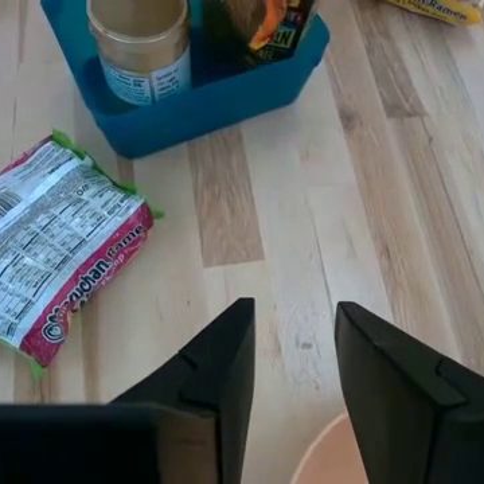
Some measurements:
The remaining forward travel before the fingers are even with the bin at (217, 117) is 0.260 meters.
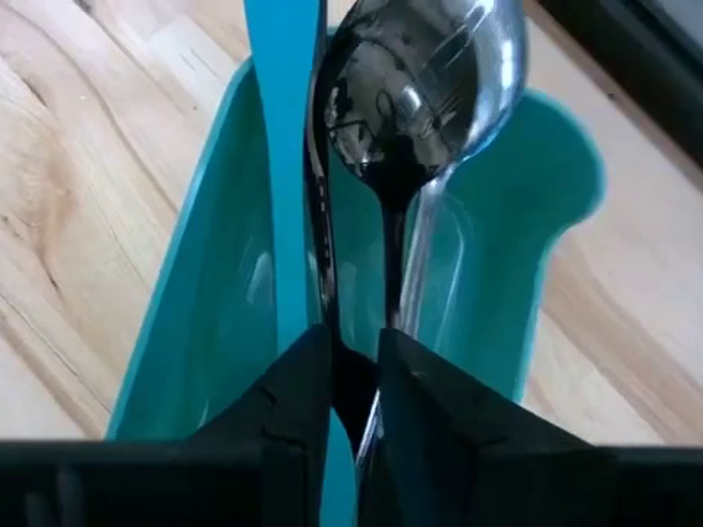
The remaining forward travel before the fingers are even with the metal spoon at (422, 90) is 0.028 meters.
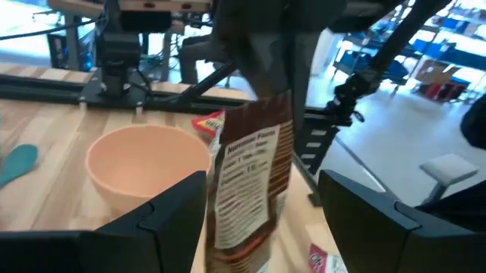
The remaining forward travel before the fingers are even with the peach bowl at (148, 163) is 0.238 meters.
